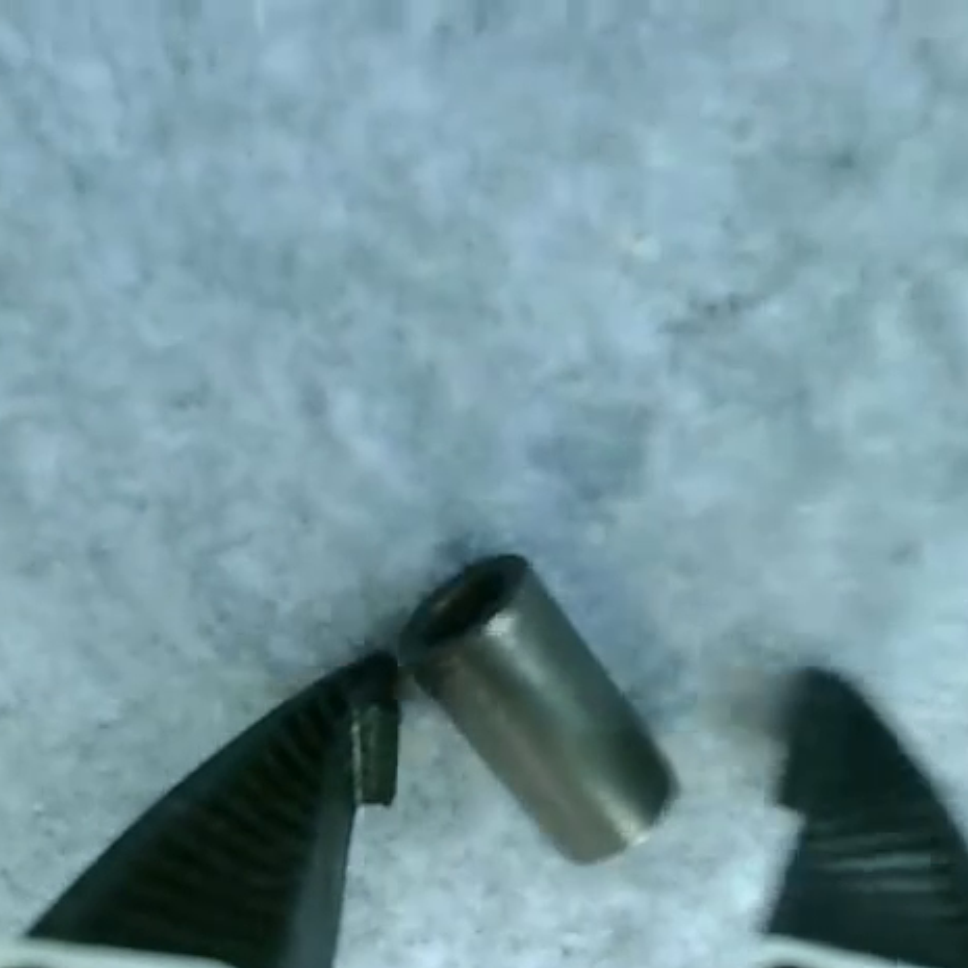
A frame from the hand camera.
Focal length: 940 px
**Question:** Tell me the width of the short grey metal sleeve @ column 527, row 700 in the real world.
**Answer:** 1.7 cm.

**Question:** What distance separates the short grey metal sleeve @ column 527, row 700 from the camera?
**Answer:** 10.2 cm.

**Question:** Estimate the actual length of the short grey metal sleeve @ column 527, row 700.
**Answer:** 3.7 cm.

